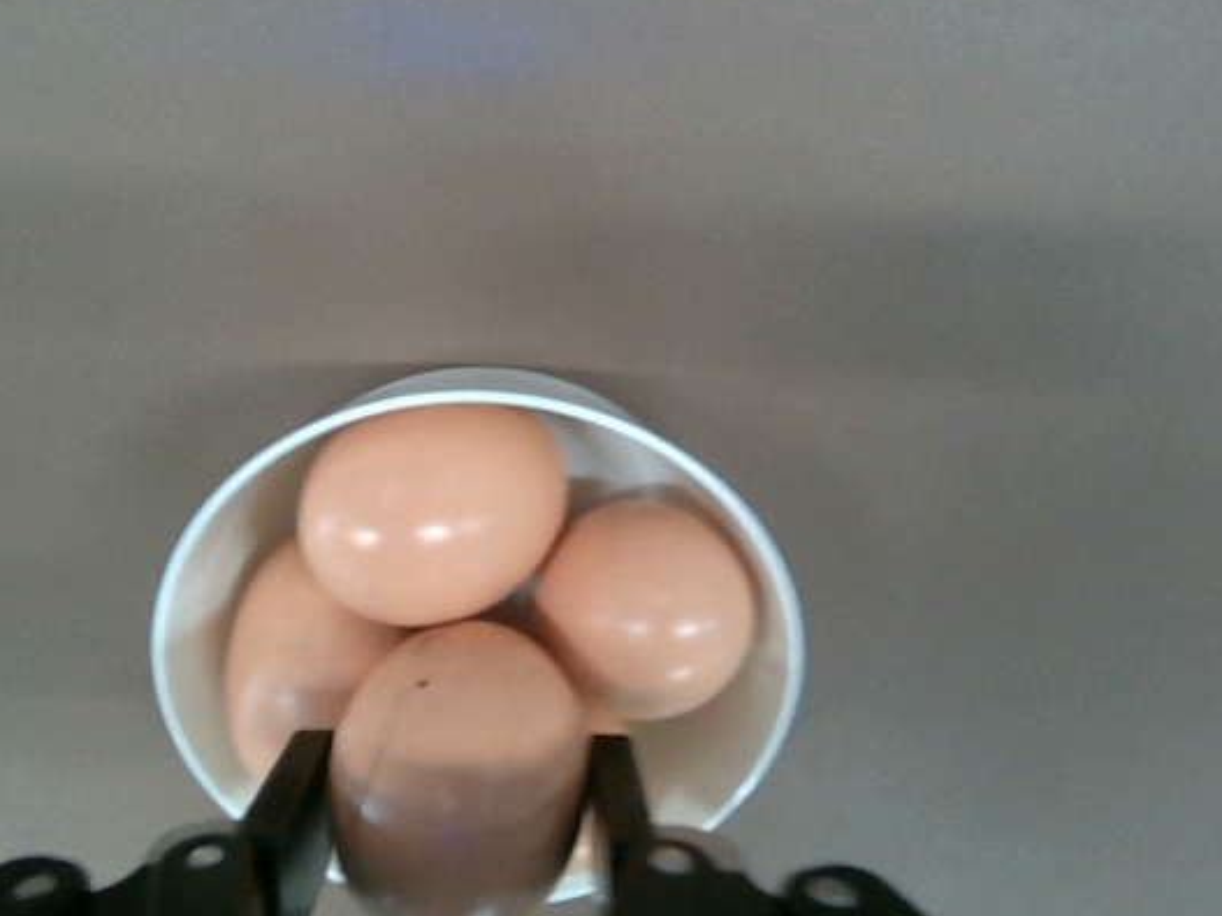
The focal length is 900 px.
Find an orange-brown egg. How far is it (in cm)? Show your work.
Pixel: (462, 747)
Endpoints: (332, 786), (580, 786)
Span in pixels = 580 - 332 = 248 px
True span ~ 3.8 cm
Depth = focal length * true span / span in pixels = 900 * 3.8 / 248 = 13.8 cm
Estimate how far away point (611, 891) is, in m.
0.12
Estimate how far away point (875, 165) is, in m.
0.17
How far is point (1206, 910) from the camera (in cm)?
26.0
